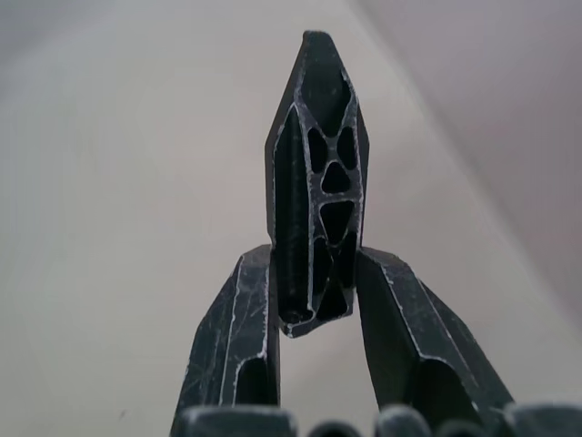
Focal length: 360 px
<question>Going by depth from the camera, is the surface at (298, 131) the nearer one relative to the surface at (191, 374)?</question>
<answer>Nope</answer>
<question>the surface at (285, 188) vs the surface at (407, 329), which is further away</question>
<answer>My answer is the surface at (285, 188).</answer>
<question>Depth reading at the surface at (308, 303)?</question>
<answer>Looks like 0.090 metres.</answer>
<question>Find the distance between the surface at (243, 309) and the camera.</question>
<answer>Maybe 0.067 metres.</answer>
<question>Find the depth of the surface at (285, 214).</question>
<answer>0.087 metres.</answer>
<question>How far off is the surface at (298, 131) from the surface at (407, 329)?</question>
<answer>I get 0.049 metres.</answer>
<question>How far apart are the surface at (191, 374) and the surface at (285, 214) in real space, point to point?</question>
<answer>approx 0.042 metres</answer>
